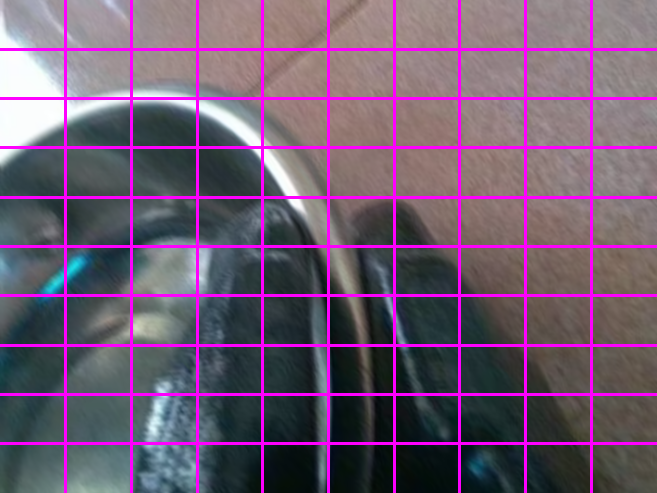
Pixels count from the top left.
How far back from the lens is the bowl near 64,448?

approximately 14.8 centimeters

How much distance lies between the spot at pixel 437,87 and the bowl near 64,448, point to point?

approximately 11.9 centimeters

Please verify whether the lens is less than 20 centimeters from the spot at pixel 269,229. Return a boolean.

true

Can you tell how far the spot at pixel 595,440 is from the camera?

approximately 8.6 centimeters

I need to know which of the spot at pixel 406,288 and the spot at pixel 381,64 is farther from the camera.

the spot at pixel 381,64

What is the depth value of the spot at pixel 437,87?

approximately 13.3 centimeters

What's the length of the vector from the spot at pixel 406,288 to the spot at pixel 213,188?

approximately 7.6 centimeters

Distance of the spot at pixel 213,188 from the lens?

approximately 14.1 centimeters

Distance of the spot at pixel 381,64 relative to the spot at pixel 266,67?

approximately 3.9 centimeters

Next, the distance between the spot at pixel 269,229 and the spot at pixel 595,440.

approximately 5.0 centimeters

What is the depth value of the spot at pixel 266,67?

approximately 17.2 centimeters

